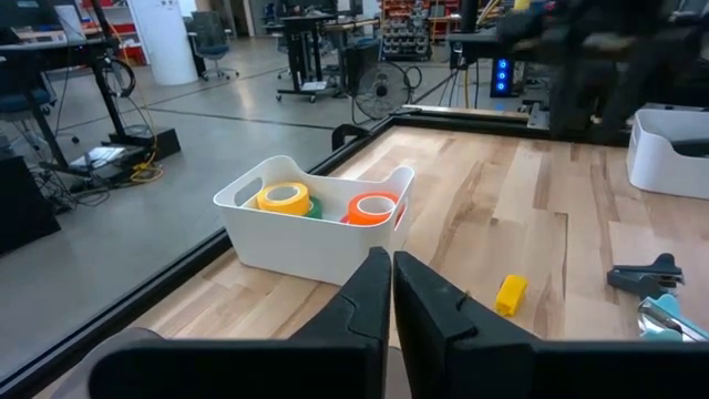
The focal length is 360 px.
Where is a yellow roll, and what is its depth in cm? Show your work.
Location: (281, 198)
Opposite edges: (257, 199), (308, 199)
Span in the image = 308 - 257 = 51 px
Real span: about 6.1 cm
Distance = focal length * real span / span in the image = 360 * 6.1 / 51 = 43.1 cm
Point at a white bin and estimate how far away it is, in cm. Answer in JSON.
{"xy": [311, 248], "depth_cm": 34.9}
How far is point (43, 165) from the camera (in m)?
2.636
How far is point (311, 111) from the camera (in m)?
3.940
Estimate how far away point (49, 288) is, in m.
1.675
